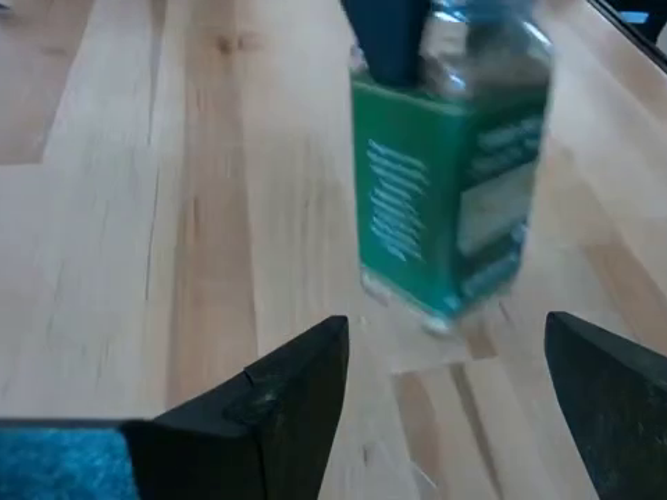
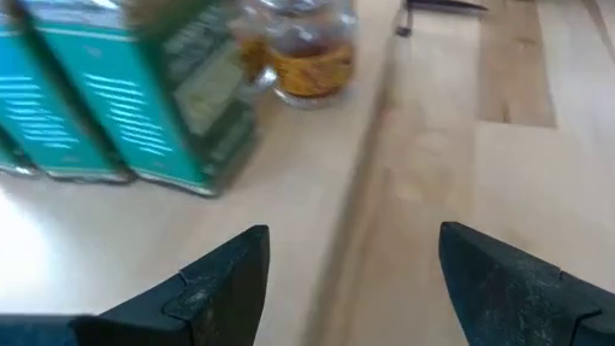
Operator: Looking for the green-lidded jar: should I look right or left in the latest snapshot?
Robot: Left
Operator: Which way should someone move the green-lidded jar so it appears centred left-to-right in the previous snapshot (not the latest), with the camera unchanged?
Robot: Left
